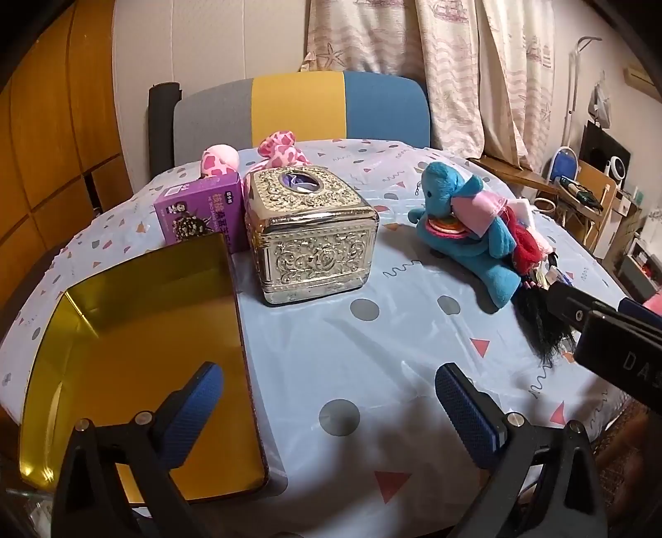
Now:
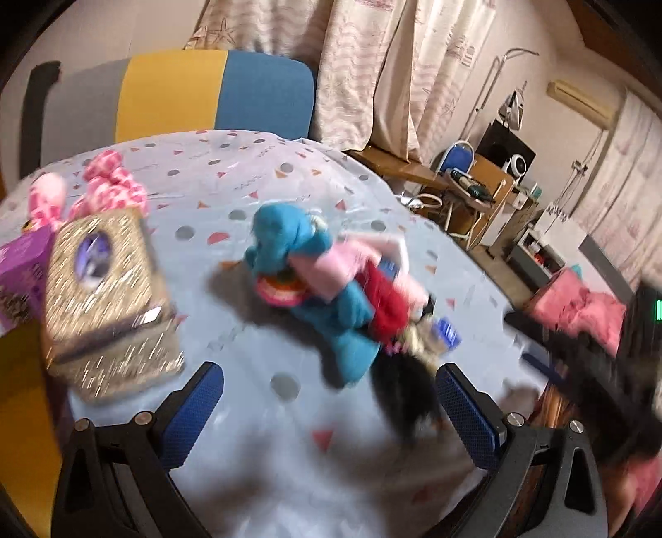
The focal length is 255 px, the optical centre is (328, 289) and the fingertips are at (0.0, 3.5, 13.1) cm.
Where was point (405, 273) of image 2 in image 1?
[533, 228]
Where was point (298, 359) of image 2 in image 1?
[458, 290]
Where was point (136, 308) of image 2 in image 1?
[352, 203]
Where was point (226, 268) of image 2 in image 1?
[390, 228]
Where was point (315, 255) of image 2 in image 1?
[473, 193]
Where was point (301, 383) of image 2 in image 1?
[461, 306]
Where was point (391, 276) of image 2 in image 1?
[523, 226]
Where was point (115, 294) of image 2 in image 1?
[330, 196]
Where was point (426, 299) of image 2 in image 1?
[551, 250]
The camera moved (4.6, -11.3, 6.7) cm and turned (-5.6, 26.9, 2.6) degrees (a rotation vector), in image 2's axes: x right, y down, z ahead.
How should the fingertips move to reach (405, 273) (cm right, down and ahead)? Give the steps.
In image 1: (533, 228)
Lens distortion: too large to triangulate
Depth by eye ~ 30.6 cm
Right of the camera ~ 9.5 cm
Down from the camera ~ -2.0 cm
From the fingertips = (right, down, depth) - fingertips = (9.5, -2.0, 30.6) - (0.0, 3.5, 13.1) = (9.5, -5.5, 17.5) cm
If I closed now, would that point be between the fingertips? no
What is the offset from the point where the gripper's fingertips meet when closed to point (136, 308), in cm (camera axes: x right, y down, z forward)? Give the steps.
In image 1: (352, 203)
Lens distortion: too large to triangulate
Depth by eye ~ 13.8 cm
Right of the camera ~ -13.2 cm
Down from the camera ~ 1.3 cm
From the fingertips = (right, down, depth) - fingertips = (-13.2, 1.3, 13.8) - (0.0, 3.5, 13.1) = (-13.2, -2.2, 0.7) cm
If I closed now, would that point be between the fingertips? no
